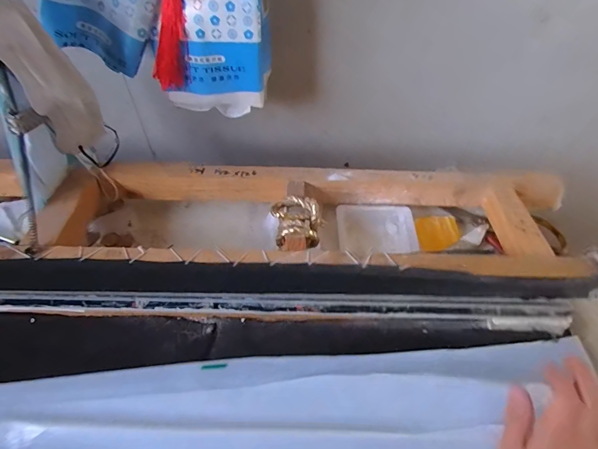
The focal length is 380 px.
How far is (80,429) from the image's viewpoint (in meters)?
0.36

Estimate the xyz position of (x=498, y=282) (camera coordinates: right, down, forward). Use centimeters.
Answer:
(21.0, 6.1, 40.2)

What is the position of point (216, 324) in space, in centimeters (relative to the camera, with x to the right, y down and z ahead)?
(-9.5, 11.4, 43.8)

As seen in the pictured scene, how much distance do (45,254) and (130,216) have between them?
0.14 m

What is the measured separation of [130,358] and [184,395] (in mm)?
73

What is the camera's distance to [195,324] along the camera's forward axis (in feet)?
1.43

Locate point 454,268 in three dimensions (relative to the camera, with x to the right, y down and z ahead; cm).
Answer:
(16.3, 4.7, 40.1)

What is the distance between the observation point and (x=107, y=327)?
43.1cm

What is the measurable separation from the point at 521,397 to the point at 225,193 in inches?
15.75

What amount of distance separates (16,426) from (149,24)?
1.383 feet

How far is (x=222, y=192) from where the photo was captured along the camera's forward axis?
1.684 feet

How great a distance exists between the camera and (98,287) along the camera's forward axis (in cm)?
40.3

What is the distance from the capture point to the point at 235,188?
0.51 meters

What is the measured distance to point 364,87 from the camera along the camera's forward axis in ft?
1.84

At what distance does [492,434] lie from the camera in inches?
14.83

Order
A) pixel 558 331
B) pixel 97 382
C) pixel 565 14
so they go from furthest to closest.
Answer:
pixel 565 14 > pixel 558 331 > pixel 97 382

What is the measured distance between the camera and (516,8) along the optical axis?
1.606ft

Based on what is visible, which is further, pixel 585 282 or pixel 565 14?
pixel 565 14

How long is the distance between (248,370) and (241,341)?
0.105ft

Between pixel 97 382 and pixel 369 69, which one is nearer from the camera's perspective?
pixel 97 382

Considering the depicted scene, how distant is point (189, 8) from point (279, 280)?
30.0 centimetres

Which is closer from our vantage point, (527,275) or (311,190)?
(527,275)

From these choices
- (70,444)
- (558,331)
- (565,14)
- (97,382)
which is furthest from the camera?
(565,14)
